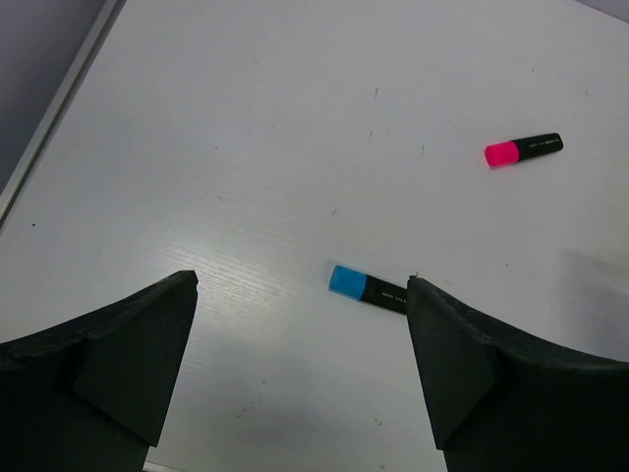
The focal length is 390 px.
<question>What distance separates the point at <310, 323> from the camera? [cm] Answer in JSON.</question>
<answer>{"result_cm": 37.9}</answer>
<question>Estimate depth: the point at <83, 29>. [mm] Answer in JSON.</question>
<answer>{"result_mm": 418}</answer>
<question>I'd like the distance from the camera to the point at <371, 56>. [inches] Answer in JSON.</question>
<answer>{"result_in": 18.0}</answer>
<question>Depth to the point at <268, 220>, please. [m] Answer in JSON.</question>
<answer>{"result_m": 0.394}</answer>
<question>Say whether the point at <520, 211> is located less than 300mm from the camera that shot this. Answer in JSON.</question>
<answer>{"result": false}</answer>
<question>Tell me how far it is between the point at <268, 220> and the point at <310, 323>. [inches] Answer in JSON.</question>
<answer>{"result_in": 4.3}</answer>
